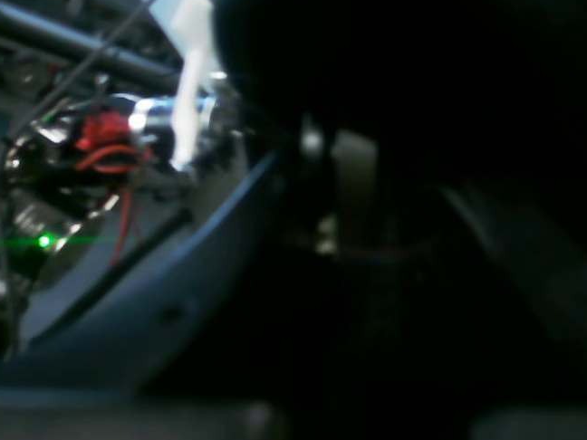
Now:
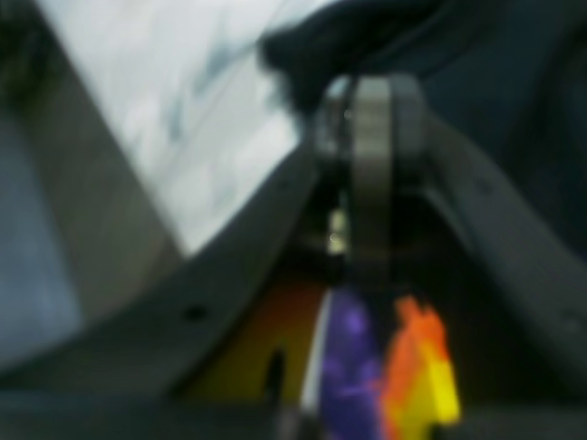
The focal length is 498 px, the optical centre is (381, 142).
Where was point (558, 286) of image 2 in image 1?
on the gripper
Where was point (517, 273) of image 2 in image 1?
on the gripper
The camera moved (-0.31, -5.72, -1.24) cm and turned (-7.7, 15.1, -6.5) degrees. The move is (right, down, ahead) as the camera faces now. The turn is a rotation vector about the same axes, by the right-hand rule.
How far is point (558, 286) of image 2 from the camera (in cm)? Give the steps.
Match in image 1: it moves with the camera, so can't triangulate
Depth by eye ≈ 6.2 cm
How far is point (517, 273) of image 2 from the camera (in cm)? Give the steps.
Match in image 1: it moves with the camera, so can't triangulate
Depth by eye ≈ 6.3 cm
